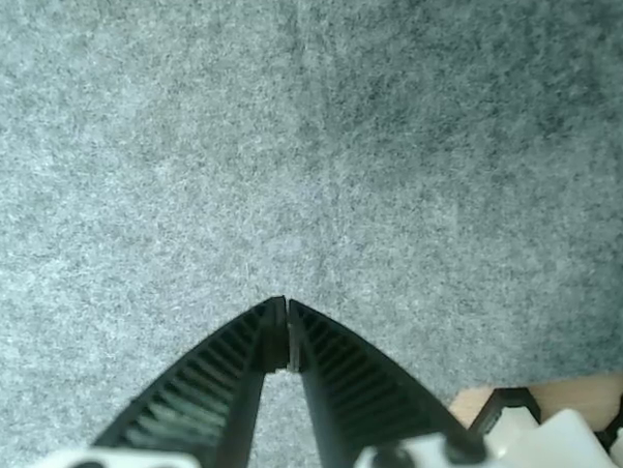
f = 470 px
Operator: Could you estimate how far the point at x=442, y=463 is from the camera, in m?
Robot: Estimated at 0.074 metres.
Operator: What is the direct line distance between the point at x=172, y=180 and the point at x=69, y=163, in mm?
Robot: Straight line: 42 millimetres.
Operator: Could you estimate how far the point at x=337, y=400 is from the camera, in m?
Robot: It's 0.094 metres away.
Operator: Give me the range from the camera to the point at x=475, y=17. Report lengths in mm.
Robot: Around 157 millimetres.
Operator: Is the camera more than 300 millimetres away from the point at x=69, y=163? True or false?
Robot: false
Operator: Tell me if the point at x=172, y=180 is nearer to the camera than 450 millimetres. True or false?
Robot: true
